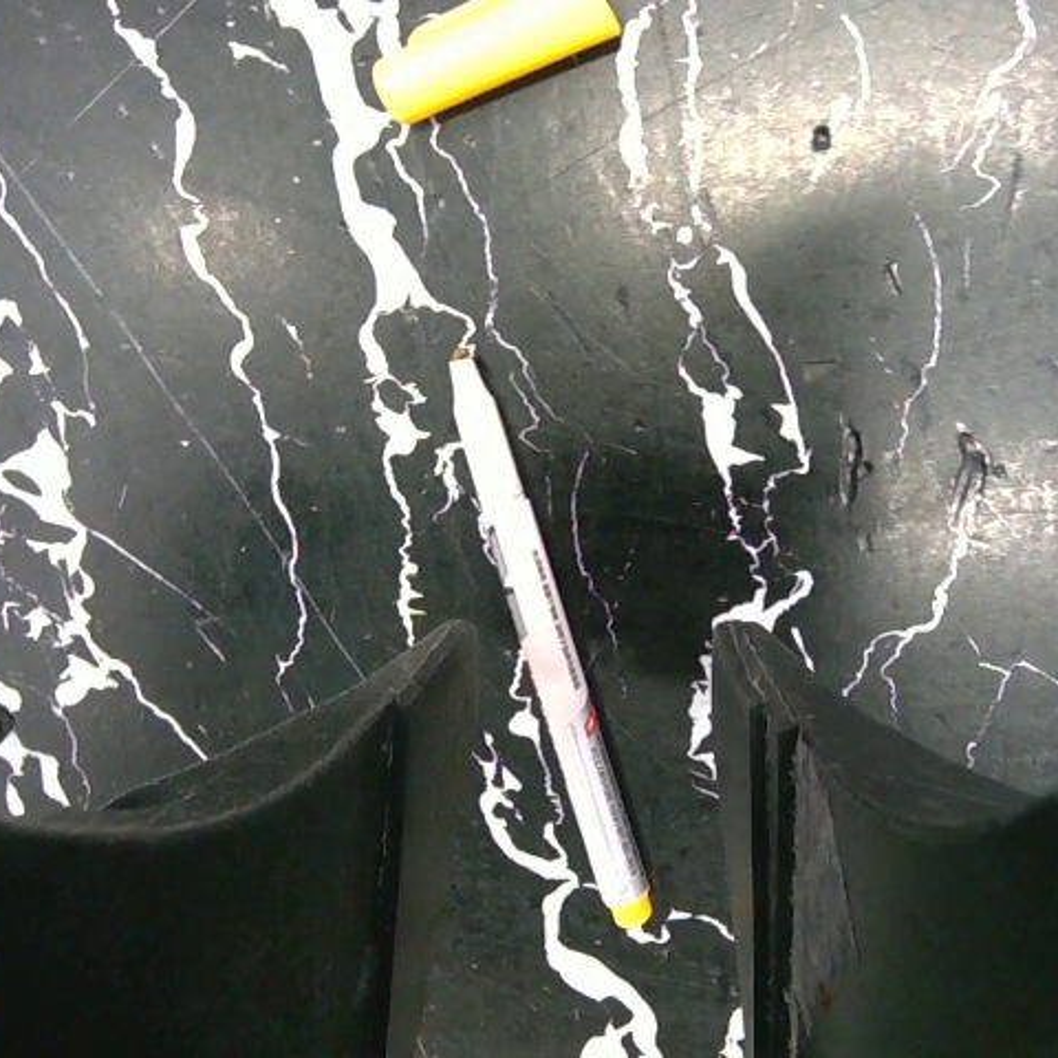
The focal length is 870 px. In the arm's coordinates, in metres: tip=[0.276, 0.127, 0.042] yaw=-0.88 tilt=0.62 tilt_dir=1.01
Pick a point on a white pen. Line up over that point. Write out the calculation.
White pen: pixel (514, 534)
Going straight down, the gripper lands at: (628, 578)
Error right in the image ≈ -0.021 m
Error up in the image ≈ 0.011 m
Image right, in the arm's axes = (cos(yaw), sin(yaw)) = (cos(-0.88), sin(-0.88)) = (0.637, -0.771)
Image up, in the arm's axes = (-sin(yaw), cos(yaw)) = (0.771, 0.637)
Move = error right × image right + error up × image up = -0.021 × (0.637, -0.771) + 0.011 × (0.771, 0.637) = (-0.005, 0.023) m
Target = tip + move = (0.276, 0.127) + (-0.005, 0.023) = (0.271, 0.150) m
Distance to move = √((-0.005)² + 0.023²) = 0.024 m
Lined up already (within 0.02 m)? 0.024 ≥ 0.02, so no
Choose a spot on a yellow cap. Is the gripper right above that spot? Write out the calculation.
Yellow cap: pixel (474, 49)
Going straight down, the gripper lands at: (628, 578)
Error right in the image ≈ -0.025 m
Error up in the image ≈ 0.094 m
Image right, in the arm's axes = (cos(yaw), sin(yaw)) = (cos(-0.88), sin(-0.88)) = (0.637, -0.771)
Image up, in the arm's axes = (-sin(yaw), cos(yaw)) = (0.771, 0.637)
Move = error right × image right + error up × image up = -0.025 × (0.637, -0.771) + 0.094 × (0.771, 0.637) = (0.057, 0.079) m
Target = tip + move = (0.276, 0.127) + (0.057, 0.079) = (0.333, 0.206) m
Distance to move = √(0.057² + 0.079²) = 0.097 m
Lined up (within 0.02 m)? 0.097 ≥ 0.02, so no
